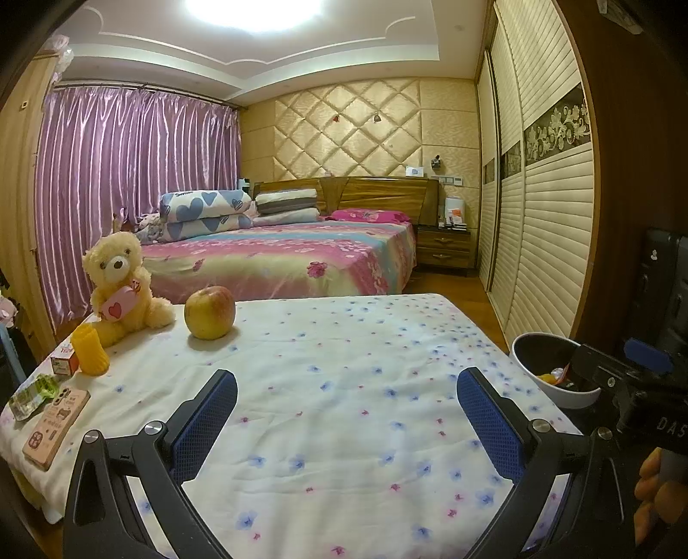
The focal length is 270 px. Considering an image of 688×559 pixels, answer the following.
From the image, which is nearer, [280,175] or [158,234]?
[158,234]

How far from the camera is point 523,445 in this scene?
0.054 metres

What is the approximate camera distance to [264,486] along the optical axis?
0.500 feet

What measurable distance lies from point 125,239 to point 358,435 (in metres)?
0.496

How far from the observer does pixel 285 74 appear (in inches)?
91.63

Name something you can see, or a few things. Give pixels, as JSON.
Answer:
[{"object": "pink phone-like slab", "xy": [56, 422]}, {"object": "yellow ribbed cup", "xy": [90, 351]}]

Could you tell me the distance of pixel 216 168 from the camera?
111.06 inches

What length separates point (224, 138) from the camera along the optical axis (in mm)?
2833

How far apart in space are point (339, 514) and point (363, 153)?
3.027m

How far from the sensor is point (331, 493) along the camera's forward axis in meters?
0.149

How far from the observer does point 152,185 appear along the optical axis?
79.03 inches

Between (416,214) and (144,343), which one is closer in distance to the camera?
(144,343)

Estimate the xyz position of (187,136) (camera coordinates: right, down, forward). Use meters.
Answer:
(-1.807, -1.737, 2.310)

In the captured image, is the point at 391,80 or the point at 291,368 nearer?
the point at 291,368

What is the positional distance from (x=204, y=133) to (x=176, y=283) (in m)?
2.585

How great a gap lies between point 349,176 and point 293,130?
1.012 m

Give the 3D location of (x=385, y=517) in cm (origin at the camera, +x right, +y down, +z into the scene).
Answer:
(2.6, 14.9, 12.6)

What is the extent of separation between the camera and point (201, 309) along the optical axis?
35.7cm
